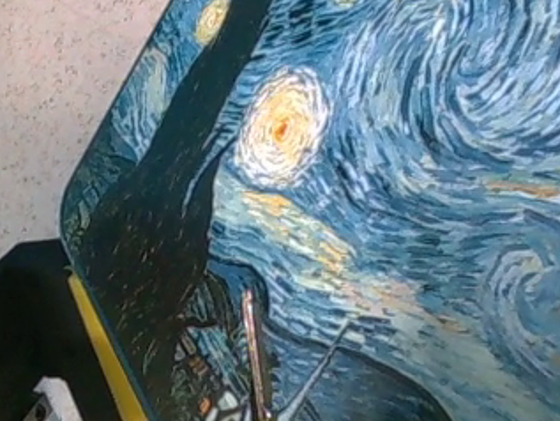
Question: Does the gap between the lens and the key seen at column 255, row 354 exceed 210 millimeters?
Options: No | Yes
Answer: No

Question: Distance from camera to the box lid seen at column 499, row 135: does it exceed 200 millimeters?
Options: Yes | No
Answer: No

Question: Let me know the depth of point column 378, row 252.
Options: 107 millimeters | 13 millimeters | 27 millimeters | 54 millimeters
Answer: 107 millimeters

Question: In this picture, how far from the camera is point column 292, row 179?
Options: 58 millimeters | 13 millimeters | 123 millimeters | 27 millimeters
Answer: 123 millimeters

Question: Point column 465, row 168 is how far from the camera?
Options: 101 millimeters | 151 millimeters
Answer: 101 millimeters

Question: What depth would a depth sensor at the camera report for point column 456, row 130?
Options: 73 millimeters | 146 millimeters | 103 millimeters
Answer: 103 millimeters

